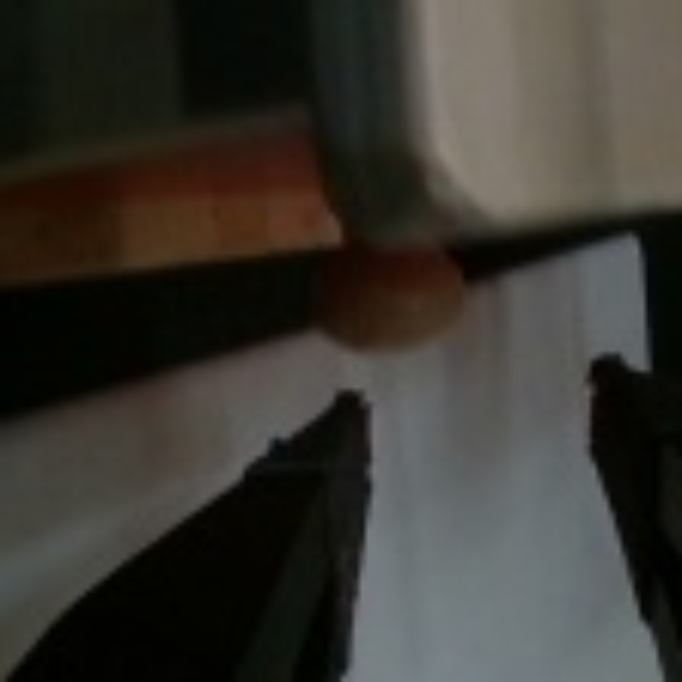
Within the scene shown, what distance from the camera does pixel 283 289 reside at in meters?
0.218

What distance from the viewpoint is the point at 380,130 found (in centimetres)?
6.5

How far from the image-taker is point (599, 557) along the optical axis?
1.102ft

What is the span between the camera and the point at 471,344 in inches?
10.82

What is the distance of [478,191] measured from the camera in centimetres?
6.8

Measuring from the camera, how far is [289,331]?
0.219 meters

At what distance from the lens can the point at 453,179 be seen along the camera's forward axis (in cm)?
6.5
